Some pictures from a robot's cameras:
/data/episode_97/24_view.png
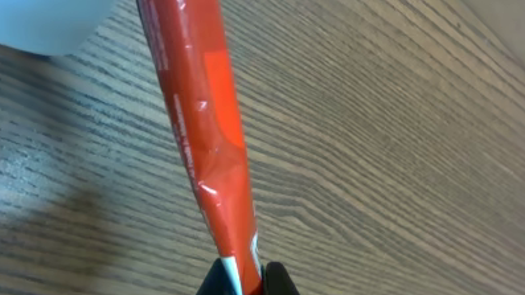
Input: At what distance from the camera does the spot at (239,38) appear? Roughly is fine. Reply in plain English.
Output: Close to 18 centimetres.
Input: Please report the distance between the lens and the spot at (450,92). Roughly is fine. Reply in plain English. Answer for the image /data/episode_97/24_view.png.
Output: About 27 centimetres from the camera.
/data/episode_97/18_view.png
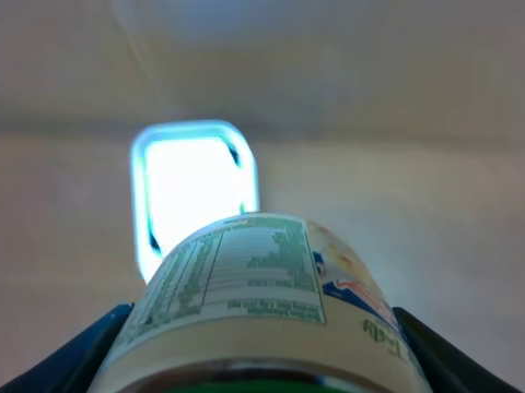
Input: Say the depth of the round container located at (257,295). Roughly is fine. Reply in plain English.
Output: I'd say 7 centimetres.
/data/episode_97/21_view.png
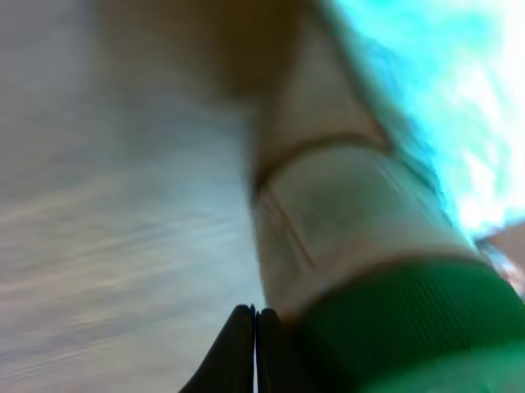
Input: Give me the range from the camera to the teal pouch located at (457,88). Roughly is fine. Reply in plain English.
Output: 11 centimetres.
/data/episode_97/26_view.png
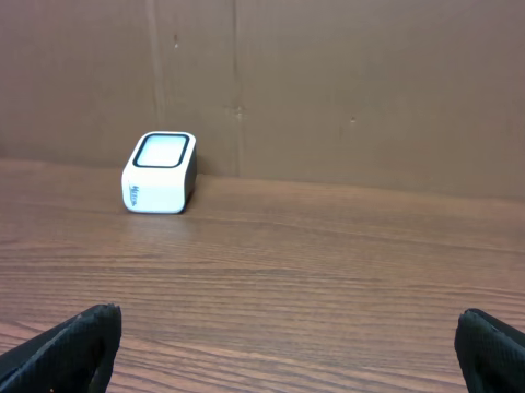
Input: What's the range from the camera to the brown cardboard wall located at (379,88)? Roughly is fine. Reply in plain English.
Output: I'd estimate 54 centimetres.
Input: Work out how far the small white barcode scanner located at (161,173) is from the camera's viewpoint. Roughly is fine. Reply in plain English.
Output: Roughly 51 centimetres from the viewpoint.
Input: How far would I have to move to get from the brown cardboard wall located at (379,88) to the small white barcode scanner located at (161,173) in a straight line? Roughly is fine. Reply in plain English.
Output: Around 35 centimetres.
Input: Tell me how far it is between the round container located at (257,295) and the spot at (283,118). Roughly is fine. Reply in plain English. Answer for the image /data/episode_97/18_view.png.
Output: The distance is about 28 centimetres.
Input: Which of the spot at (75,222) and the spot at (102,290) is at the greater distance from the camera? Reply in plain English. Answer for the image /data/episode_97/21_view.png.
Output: Probably the spot at (102,290).
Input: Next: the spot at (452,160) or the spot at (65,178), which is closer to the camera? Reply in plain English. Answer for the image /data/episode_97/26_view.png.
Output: Should be the spot at (452,160).
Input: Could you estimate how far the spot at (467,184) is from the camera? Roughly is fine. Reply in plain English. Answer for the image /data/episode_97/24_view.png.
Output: Around 28 centimetres.
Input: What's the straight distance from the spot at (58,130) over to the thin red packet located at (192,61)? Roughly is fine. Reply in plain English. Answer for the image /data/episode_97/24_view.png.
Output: Approximately 10 centimetres.
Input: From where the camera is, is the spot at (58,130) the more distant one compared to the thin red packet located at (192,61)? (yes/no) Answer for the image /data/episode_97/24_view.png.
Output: yes
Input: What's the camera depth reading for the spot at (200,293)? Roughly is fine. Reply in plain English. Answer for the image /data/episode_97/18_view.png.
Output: Approximately 7 centimetres.
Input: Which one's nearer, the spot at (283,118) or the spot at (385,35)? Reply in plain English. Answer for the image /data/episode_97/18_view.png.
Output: Pretty sure it's the spot at (385,35).
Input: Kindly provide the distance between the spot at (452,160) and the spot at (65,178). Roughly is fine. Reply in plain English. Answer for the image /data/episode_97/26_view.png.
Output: About 67 centimetres, straight-line.
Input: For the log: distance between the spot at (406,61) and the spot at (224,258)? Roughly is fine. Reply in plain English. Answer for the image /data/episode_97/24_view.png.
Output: roughly 20 centimetres
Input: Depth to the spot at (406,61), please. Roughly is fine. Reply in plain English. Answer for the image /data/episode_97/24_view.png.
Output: That's 24 centimetres.
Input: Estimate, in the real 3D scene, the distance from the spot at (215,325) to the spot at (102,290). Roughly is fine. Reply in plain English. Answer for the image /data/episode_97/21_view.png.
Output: 6 centimetres or so.
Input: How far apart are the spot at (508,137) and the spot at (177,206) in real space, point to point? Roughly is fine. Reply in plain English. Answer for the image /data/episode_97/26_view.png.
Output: Just about 52 centimetres.
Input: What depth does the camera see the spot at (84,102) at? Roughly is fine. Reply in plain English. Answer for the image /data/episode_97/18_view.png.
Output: It's about 35 centimetres away.
